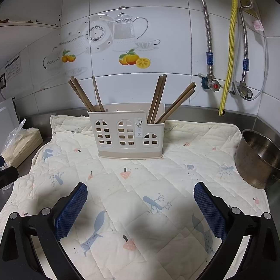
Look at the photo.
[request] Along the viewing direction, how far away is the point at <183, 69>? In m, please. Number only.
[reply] 0.365
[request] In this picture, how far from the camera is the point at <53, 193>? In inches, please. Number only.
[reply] 10.2
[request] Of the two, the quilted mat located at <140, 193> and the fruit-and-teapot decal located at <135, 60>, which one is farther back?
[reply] fruit-and-teapot decal
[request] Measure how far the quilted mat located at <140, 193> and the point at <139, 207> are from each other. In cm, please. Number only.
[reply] 3.3
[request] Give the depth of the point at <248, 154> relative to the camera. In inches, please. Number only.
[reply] 9.5
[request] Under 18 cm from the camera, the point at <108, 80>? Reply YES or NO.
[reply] NO
